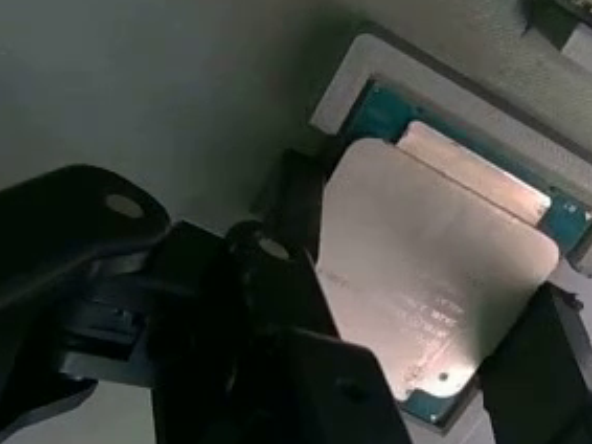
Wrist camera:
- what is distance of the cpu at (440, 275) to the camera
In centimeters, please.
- It's about 14.2 centimeters away.
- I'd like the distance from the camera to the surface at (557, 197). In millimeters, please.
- 141 millimeters from the camera.
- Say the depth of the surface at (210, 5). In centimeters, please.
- Approximately 14.6 centimeters.
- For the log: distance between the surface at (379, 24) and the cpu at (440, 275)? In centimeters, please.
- They're about 4.4 centimeters apart.
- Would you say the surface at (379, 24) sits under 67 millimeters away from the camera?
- No.
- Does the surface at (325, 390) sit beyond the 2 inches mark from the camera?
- Yes.
